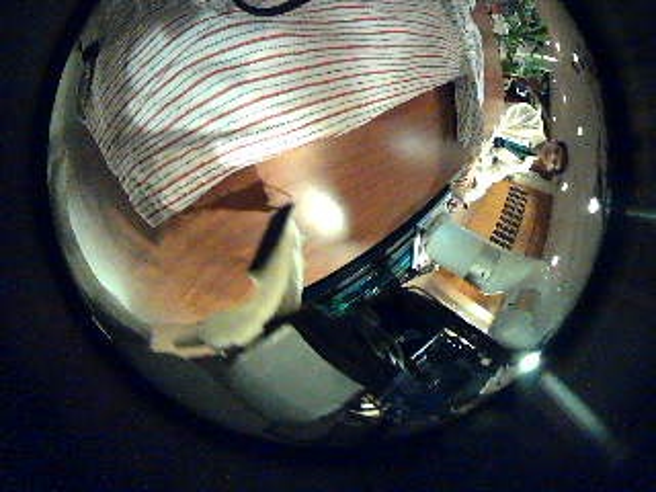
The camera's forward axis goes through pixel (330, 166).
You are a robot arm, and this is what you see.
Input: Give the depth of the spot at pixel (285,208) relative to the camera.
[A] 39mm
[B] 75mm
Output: B
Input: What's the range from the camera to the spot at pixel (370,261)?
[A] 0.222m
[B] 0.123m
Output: A
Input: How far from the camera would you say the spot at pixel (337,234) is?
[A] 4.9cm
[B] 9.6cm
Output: B
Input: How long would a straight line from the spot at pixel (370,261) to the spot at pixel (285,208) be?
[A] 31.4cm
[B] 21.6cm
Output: B
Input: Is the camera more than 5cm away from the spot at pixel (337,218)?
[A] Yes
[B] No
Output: A
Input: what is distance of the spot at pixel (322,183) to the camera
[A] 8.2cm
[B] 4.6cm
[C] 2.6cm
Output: A
